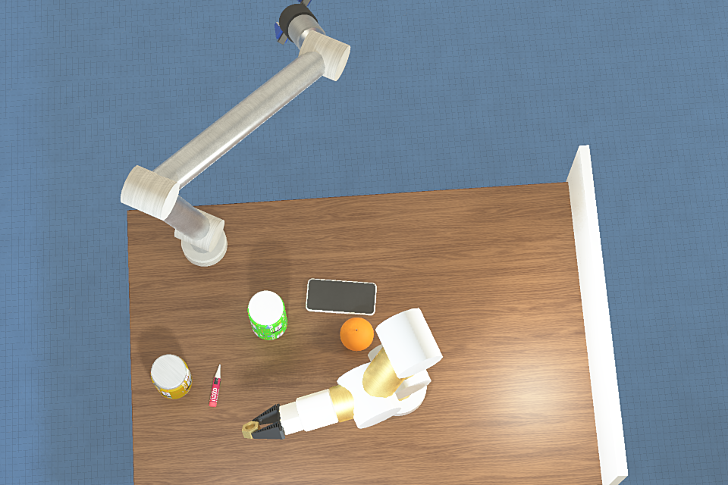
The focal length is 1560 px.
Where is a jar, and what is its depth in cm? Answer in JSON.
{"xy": [267, 315], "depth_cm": 317.6}
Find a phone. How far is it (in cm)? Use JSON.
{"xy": [341, 297], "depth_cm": 331.8}
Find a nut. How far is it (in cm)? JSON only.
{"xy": [250, 429], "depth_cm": 300.0}
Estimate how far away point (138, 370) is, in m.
3.279
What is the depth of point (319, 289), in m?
3.323
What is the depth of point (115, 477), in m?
4.015
